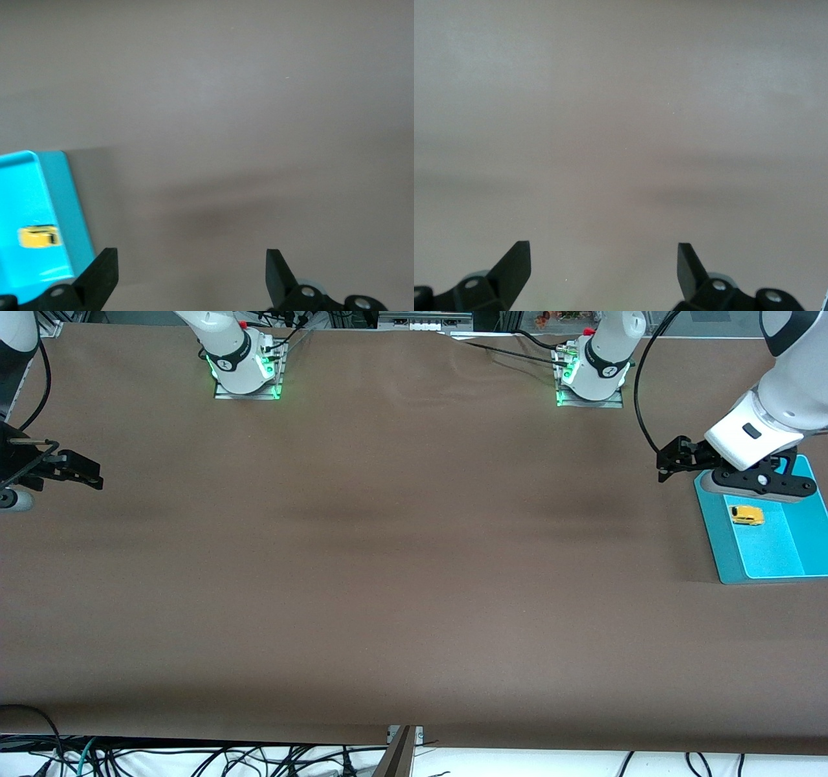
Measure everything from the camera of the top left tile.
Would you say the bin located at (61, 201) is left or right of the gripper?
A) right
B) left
B
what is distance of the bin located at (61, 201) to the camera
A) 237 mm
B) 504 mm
B
